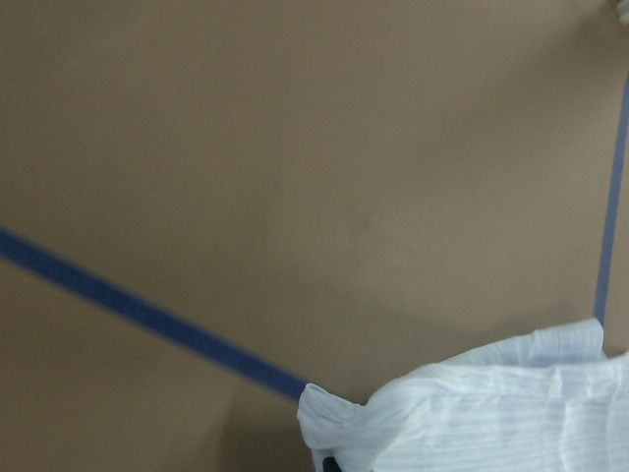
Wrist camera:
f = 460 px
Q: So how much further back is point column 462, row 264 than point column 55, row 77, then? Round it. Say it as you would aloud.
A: Six centimetres.
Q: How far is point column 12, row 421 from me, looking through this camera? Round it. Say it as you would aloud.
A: Sixteen centimetres.
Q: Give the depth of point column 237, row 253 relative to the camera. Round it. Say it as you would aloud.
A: Twenty-one centimetres.
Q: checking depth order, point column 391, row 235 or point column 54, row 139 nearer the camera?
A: Point column 54, row 139.
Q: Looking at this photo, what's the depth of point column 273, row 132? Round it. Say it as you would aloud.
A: Twenty-three centimetres.
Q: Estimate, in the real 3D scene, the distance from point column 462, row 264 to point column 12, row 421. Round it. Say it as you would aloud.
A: Twenty-two centimetres.
